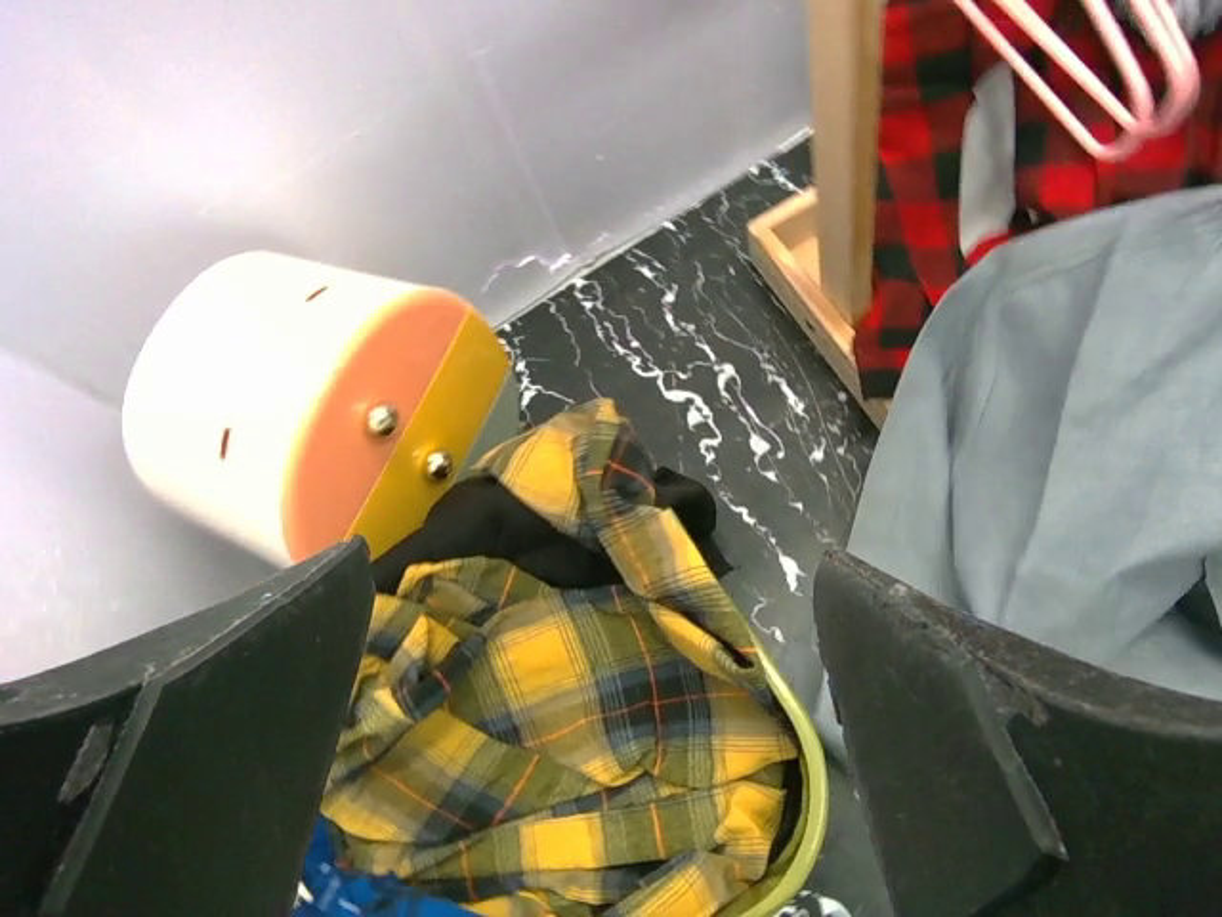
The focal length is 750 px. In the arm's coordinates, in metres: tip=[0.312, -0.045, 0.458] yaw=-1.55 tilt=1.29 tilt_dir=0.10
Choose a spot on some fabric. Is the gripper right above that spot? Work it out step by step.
Fabric: at (562, 753)
Where the gripper would land: (734, 712)
Error right in the picture ~ -0.114 m
Error up in the picture ~ -0.022 m
Picture right, in the arm's axes = (cos(yaw), sin(yaw)) = (cos(-1.55), sin(-1.55)) = (0.021, -1.000)
Picture up, in the arm's axes = (-sin(yaw), cos(yaw)) = (1.000, 0.021)
Move = error right * picture right + error up * picture up = -0.114 * (0.021, -1.000) + (-0.022) * (1.000, 0.021) = (-0.024, 0.114) m
Target = tip + move = (0.312, -0.045) + (-0.024, 0.114) = (0.288, 0.069) m
Distance to move = sqrt((-0.024)**2 + 0.114**2) = 0.116 m
Lined up (within 0.02 m)? 0.116 >= 0.02, so no
